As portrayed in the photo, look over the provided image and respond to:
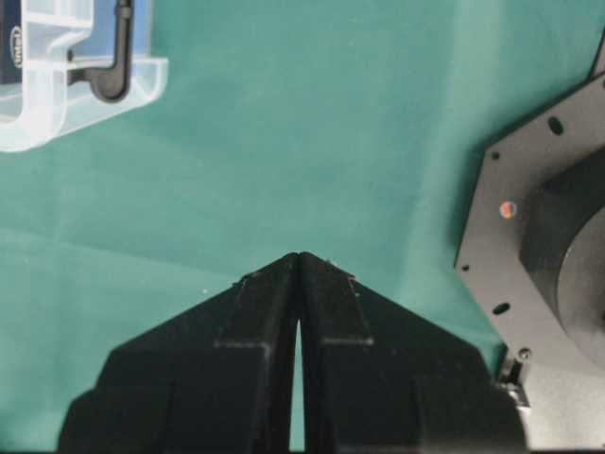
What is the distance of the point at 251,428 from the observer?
0.256 ft

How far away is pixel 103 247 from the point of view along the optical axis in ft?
1.56

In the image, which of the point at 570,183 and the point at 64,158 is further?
the point at 64,158

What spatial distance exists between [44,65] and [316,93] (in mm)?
179

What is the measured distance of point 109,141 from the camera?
438 millimetres

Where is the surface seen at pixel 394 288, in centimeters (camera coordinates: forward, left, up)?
(45.4, -7.1, -3.9)

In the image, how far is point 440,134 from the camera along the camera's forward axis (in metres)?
0.40

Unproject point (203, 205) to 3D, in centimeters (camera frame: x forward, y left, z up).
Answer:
(44.8, 6.9, 2.3)

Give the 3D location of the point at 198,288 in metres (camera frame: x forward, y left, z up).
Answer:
(0.477, 0.078, -0.041)

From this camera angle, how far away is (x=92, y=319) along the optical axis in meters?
0.50

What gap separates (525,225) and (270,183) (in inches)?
6.84

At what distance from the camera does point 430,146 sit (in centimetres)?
40.4

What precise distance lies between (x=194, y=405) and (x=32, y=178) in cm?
42.4

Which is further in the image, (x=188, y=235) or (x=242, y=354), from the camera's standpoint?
(x=188, y=235)

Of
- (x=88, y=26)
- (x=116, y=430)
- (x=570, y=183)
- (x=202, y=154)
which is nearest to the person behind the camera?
(x=116, y=430)

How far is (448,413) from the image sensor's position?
0.08 meters

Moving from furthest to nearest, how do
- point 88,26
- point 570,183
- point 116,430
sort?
point 570,183, point 88,26, point 116,430

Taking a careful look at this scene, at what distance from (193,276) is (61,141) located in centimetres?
13.8

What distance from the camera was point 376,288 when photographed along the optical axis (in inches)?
17.93

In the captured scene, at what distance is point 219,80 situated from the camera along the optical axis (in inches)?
16.07

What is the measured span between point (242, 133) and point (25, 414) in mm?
331

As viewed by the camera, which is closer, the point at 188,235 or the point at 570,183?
the point at 570,183

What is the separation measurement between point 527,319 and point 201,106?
0.886 feet
